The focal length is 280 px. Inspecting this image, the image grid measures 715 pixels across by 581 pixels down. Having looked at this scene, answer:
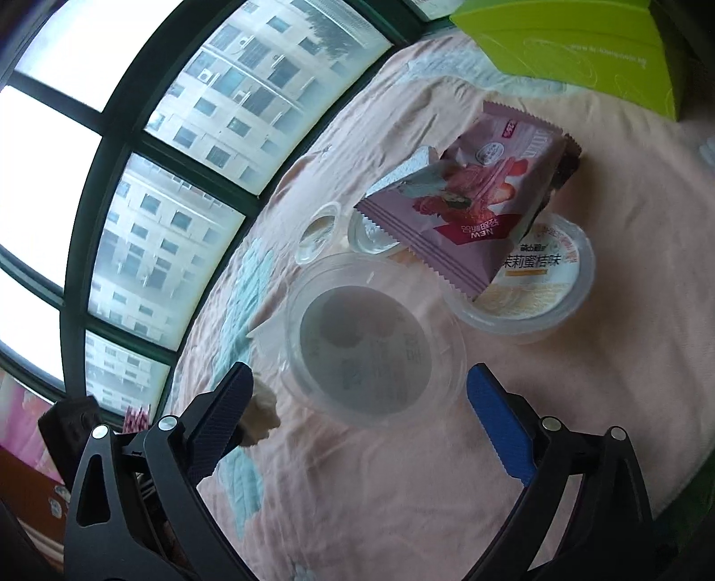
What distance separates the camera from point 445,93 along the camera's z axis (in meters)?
0.260

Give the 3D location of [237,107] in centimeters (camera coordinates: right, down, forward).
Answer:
(-29.0, -43.0, 50.1)

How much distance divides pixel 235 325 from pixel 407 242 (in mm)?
410

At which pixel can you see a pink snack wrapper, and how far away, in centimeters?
(465, 210), 11.2 centimeters

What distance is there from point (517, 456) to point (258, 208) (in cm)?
70.0

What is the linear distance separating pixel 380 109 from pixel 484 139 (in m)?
0.317

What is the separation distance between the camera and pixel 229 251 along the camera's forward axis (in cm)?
68.0

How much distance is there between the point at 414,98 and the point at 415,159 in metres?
0.226

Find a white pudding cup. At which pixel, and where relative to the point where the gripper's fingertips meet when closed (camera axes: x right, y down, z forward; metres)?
[527,291], offset (0.067, -0.036, -0.032)

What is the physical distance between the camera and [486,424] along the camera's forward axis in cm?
8.8

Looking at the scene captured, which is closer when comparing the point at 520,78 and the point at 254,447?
the point at 520,78

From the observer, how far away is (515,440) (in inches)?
2.65

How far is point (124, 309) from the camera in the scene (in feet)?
2.101

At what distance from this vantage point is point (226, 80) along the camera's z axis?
448mm

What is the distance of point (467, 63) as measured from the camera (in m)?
0.257

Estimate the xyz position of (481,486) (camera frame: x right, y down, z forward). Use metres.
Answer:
(0.058, 0.095, 0.097)

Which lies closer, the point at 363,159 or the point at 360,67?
the point at 363,159

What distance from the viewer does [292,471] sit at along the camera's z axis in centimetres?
19.5
